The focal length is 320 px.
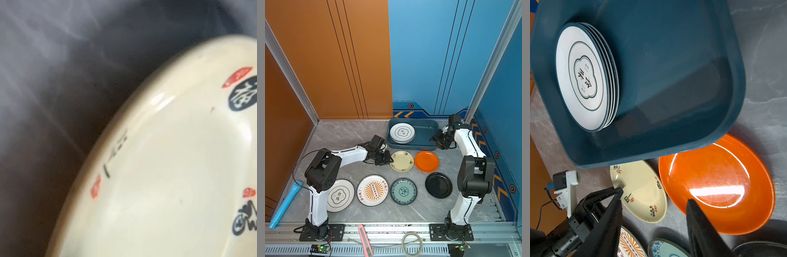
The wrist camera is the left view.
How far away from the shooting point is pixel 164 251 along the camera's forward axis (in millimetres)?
136

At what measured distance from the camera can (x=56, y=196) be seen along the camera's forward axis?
0.307 feet

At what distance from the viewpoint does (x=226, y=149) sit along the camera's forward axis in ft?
0.50

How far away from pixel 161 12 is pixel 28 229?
0.252 feet

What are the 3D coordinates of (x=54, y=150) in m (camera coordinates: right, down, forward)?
(-0.022, 0.006, 0.090)

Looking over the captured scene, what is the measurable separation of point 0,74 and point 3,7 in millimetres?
14

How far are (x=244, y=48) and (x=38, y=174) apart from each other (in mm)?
79

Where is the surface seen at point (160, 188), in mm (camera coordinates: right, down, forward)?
(10, 21, 124)

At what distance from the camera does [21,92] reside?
78 millimetres

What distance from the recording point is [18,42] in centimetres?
7.5

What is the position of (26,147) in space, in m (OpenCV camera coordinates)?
(-0.028, 0.005, 0.083)

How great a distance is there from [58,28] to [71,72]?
12mm

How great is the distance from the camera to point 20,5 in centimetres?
7.4

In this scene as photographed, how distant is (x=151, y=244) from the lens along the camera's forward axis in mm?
128

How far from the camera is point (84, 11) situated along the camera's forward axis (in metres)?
0.09

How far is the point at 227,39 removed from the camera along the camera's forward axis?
11.0 centimetres

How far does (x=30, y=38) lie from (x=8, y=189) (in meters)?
0.04
